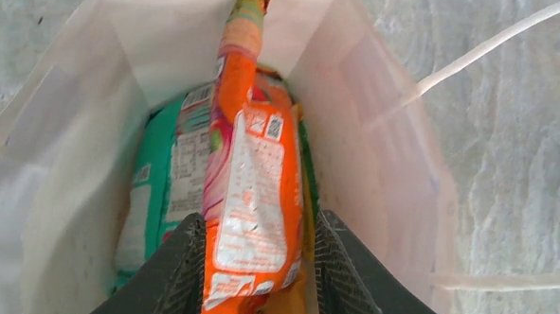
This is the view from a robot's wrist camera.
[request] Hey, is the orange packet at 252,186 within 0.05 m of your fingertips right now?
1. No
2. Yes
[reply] 1.
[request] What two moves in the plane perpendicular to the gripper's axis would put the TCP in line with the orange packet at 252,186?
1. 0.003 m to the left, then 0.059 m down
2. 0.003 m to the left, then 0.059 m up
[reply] 1.
